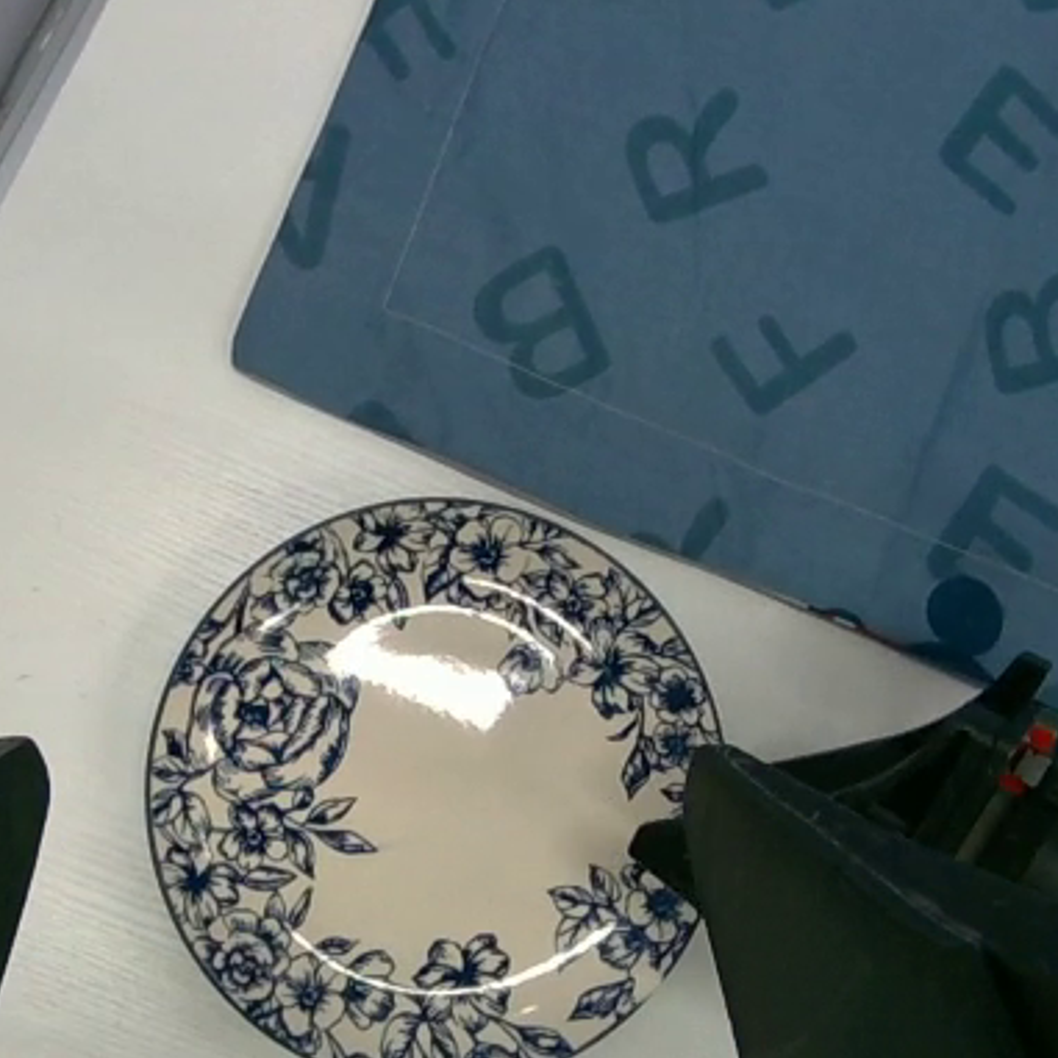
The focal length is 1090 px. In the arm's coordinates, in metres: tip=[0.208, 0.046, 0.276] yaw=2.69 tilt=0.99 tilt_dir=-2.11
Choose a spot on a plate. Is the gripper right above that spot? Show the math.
Plate: pixel (426, 717)
Spot straight below the gripper: (302, 751)
Gap right in the image: about 0.047 m
Gap up in the image: about 0.013 m
Image right, in the arm's axes = (cos(yaw), sin(yaw)) = (cos(2.69), sin(2.69)) = (-0.900, 0.436)
Image up, in the arm's axes = (-sin(yaw), cos(yaw)) = (-0.436, -0.900)
Move = gap right * image right + gap up * image up = 0.047 * (-0.900, 0.436) + 0.013 * (-0.436, -0.900) = (-0.048, 0.009) m
New position = tip + move = (0.208, 0.046) + (-0.048, 0.009) = (0.160, 0.055) m
Length of the move = sqrt((-0.048)^2 + 0.009^2) = 0.049 m
Lined up (within 0.02 m)? 0.049 >= 0.02, so no
